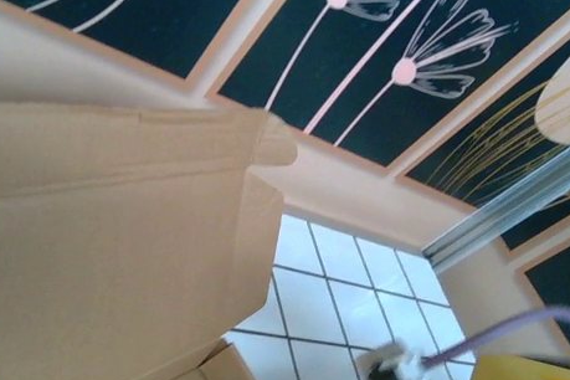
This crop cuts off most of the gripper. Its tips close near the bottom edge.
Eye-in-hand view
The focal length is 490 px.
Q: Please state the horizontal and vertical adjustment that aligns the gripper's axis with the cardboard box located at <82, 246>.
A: left by 8.5 centimeters; down by 8.4 centimeters
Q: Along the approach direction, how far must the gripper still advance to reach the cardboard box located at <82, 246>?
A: 18.1 centimeters
